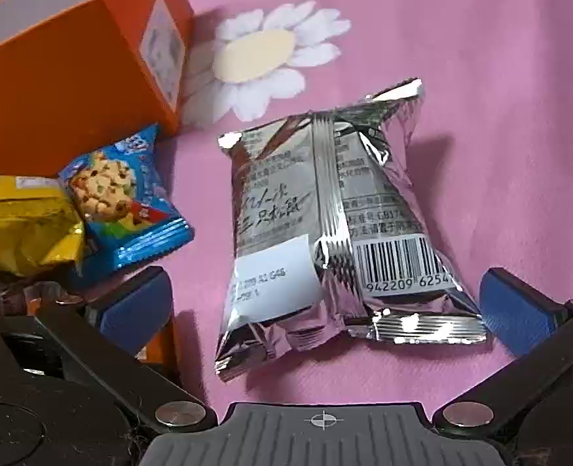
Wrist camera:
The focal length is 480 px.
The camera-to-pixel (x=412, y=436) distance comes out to 57 mm.
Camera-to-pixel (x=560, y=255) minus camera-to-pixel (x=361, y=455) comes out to 119 mm.
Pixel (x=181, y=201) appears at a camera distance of 258 mm.
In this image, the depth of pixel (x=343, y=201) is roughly 166 mm.
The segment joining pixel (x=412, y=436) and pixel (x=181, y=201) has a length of 218 mm.
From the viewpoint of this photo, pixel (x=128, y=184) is 241 mm away.
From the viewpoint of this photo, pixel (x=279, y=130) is 196 mm away.
